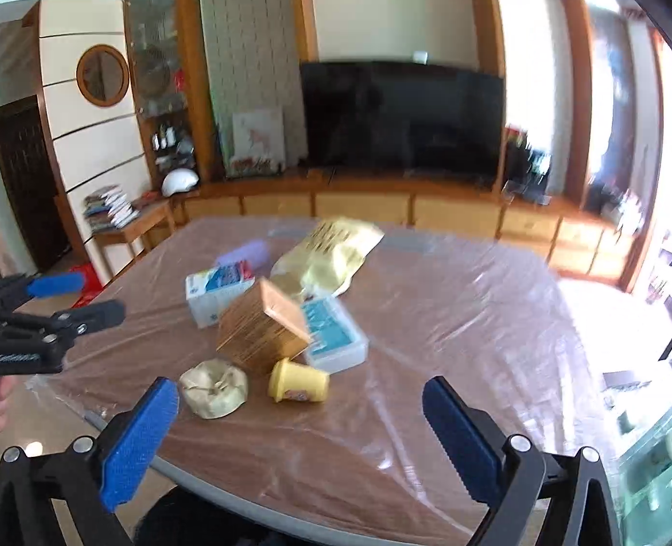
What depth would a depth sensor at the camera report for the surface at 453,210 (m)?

1.64 m

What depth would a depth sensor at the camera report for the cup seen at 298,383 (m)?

0.22 m

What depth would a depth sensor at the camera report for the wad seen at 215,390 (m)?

0.21 m

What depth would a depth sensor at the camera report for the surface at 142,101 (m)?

1.70 m

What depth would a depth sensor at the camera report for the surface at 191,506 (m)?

0.24 m

